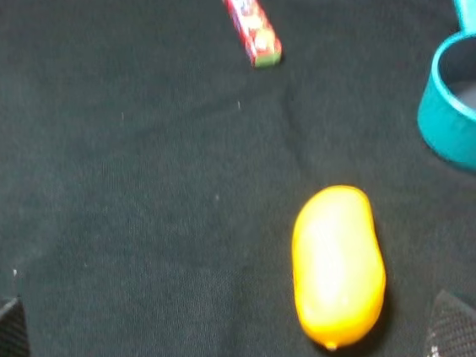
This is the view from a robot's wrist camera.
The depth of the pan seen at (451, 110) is 0.39 m.
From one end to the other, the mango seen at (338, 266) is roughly 0.12 m.
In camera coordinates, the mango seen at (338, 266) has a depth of 0.33 m.
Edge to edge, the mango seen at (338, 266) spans 0.06 m.
